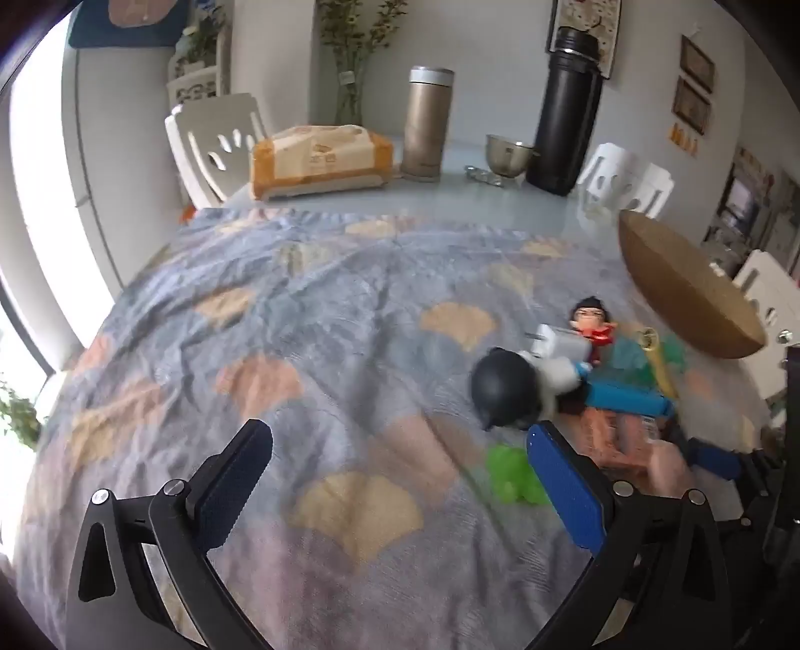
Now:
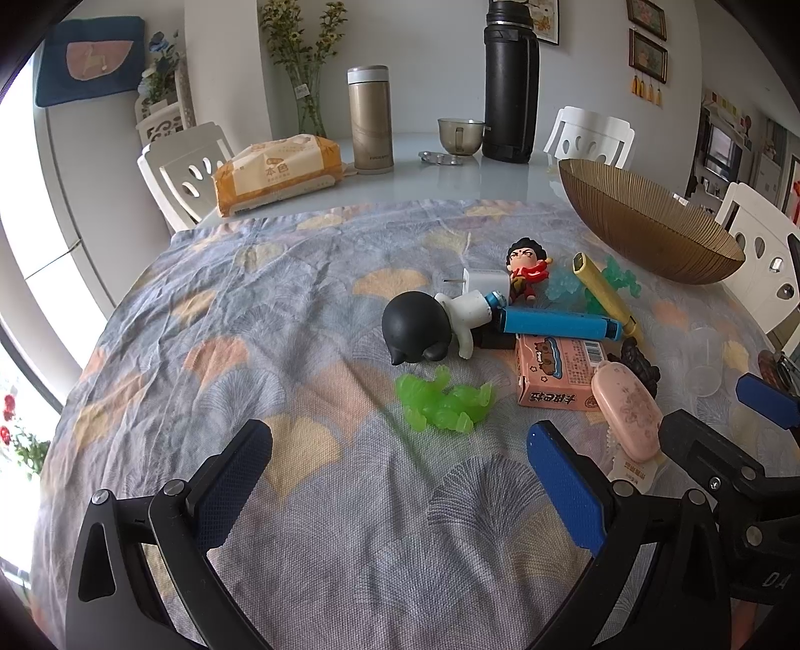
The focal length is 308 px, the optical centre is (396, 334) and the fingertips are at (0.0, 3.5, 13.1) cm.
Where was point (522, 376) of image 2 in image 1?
[598, 450]
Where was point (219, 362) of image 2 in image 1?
[264, 392]
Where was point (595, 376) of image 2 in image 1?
[654, 455]
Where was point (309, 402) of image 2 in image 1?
[385, 460]
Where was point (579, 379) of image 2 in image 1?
[640, 456]
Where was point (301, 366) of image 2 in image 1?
[371, 413]
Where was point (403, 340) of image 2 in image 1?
[498, 404]
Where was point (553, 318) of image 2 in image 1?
[631, 399]
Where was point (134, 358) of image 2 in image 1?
[147, 361]
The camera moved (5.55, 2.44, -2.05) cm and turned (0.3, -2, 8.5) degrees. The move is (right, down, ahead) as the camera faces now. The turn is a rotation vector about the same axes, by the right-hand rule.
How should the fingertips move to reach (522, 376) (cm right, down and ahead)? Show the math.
In image 1: (598, 450)
Lens distortion: too large to triangulate
Estimated depth ≈ 14.6 cm
Right of the camera ≈ 6.4 cm
Down from the camera ≈ 2.1 cm
From the fingertips = (right, down, depth) − fingertips = (6.4, 2.1, 14.6) − (0.0, 3.5, 13.1) = (6.4, -1.4, 1.5) cm
Between the fingers? no
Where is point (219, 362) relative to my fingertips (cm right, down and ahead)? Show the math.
In image 1: (264, 392)
Lens distortion: too large to triangulate
Estimated depth ≈ 18.0 cm
Right of the camera ≈ -11.8 cm
Down from the camera ≈ 1.9 cm
From the fingertips = (right, down, depth) − fingertips = (-11.8, 1.9, 18.0) − (0.0, 3.5, 13.1) = (-11.8, -1.6, 4.9) cm
Between the fingers? no
